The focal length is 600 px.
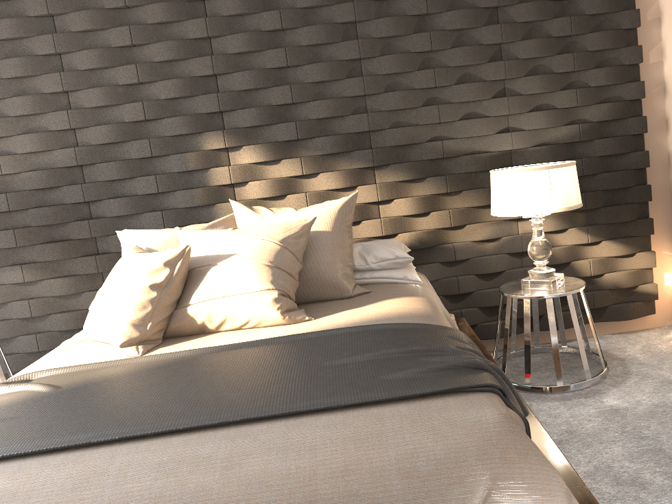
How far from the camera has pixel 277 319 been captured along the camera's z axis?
2432 millimetres

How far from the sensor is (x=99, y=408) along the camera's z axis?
180 centimetres

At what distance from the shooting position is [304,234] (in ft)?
8.76

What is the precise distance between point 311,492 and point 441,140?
2425 millimetres

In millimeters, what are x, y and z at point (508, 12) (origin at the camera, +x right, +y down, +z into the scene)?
(967, -1344, 3282)

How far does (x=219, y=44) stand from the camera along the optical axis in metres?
3.36

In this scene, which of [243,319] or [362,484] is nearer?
[362,484]

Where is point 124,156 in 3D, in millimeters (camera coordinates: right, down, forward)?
(-1156, -528, 3454)

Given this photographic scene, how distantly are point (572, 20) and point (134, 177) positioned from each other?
2.59m

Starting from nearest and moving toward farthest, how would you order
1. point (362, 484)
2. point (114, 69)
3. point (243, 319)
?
point (362, 484) → point (243, 319) → point (114, 69)

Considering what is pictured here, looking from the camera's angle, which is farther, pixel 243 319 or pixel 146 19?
pixel 146 19

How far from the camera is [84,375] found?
6.95 ft

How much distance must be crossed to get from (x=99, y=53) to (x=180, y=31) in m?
0.43

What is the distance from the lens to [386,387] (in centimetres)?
165

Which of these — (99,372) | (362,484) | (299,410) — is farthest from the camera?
(99,372)

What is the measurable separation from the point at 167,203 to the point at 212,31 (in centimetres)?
97

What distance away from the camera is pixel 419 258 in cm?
350

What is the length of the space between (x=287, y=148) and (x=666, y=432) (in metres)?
2.34

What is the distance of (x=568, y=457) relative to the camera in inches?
89.9

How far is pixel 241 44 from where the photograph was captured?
131 inches

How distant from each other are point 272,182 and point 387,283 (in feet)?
3.00

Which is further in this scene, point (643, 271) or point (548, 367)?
point (643, 271)

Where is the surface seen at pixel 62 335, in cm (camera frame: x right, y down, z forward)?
(-154, 47, 360)
